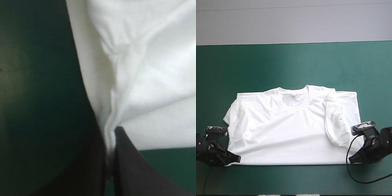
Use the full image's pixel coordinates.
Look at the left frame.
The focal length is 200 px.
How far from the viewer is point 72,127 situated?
4.78 inches

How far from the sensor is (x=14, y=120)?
0.387 feet

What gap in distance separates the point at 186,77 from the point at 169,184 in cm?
7.2

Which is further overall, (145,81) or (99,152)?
(145,81)

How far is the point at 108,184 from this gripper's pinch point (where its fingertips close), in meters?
0.033

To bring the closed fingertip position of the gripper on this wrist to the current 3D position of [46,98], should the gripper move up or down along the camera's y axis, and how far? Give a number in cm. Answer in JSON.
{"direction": "up", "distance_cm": 2.5}

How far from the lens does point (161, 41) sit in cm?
11.1

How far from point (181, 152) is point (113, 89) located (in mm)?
62

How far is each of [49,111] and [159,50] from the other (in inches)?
2.82

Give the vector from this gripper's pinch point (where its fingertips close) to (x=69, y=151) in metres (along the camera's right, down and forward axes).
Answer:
(-0.025, 0.007, 0.004)

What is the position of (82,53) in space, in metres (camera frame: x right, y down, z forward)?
(-0.008, -0.025, 0.110)

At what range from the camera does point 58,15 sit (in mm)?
104

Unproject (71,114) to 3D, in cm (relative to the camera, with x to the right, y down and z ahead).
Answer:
(-1.5, 1.0, 11.9)

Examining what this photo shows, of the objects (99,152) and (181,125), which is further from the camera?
(181,125)

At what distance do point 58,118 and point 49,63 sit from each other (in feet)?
0.106

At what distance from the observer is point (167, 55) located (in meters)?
0.114

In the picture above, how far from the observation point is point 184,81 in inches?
4.61

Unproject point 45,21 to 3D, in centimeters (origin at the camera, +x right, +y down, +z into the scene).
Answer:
(-2.7, -4.0, 10.4)

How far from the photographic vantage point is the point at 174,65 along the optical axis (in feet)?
0.379

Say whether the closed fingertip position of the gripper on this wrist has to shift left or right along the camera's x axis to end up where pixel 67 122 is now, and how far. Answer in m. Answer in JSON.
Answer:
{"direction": "left", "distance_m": 0.026}

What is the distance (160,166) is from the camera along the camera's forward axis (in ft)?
0.434

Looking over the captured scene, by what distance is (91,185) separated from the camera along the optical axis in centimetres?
6.5
